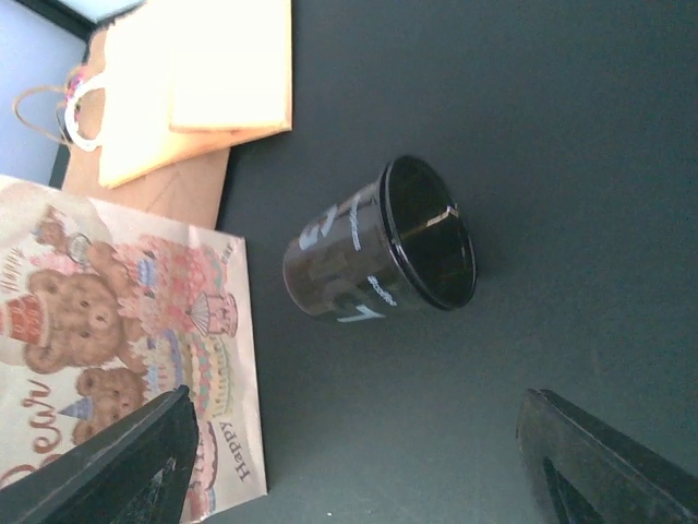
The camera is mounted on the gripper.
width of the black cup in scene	7.2 centimeters
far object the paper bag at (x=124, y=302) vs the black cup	the paper bag
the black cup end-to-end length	11.0 centimeters
